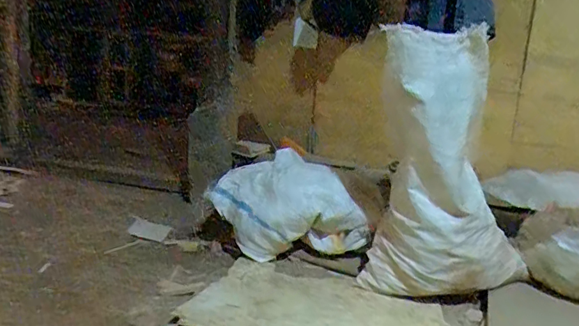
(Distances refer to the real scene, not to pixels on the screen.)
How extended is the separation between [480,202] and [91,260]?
1.295 meters

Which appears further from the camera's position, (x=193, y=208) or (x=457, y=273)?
(x=193, y=208)

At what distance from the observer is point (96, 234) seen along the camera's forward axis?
5.796ft

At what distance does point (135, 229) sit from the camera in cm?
179.8

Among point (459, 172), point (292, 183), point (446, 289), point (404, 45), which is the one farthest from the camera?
point (292, 183)

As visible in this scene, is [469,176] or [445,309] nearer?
[469,176]

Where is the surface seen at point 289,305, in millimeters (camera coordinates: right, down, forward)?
(-1, 426, 1411)

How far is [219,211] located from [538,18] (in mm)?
1252

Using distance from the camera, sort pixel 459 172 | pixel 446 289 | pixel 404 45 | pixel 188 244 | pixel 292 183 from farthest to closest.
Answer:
pixel 188 244 > pixel 292 183 > pixel 446 289 > pixel 459 172 > pixel 404 45

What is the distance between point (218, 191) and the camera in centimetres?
158.6

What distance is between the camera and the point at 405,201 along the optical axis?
130.9 centimetres

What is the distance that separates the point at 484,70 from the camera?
1312 mm

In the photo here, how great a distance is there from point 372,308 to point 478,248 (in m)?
0.365

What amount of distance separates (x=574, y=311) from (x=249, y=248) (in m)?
0.954

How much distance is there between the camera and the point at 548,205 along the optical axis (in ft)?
4.563

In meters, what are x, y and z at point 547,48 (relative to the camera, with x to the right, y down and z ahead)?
(0.897, -0.399, 1.645)

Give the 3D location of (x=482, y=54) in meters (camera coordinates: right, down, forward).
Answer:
(0.520, -0.294, 1.276)

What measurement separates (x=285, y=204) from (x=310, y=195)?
0.288ft

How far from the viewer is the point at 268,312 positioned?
53.78 inches

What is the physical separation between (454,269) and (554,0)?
96.6cm

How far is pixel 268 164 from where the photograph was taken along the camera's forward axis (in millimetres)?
1557

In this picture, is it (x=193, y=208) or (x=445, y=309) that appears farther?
(x=193, y=208)

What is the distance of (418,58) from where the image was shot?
3.823ft
